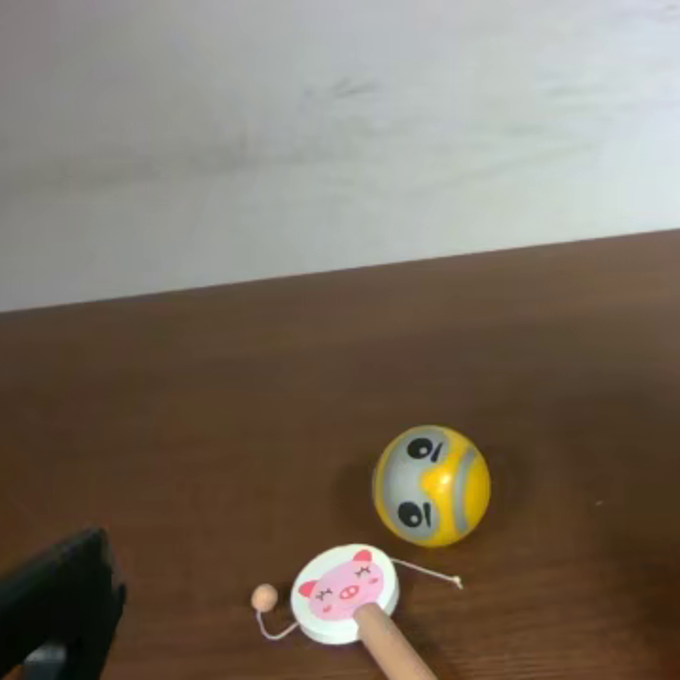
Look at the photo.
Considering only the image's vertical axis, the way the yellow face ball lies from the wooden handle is up.
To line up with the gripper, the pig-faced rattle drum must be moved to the right in this image.
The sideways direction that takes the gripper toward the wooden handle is left.
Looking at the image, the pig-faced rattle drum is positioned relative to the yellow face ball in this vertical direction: down.
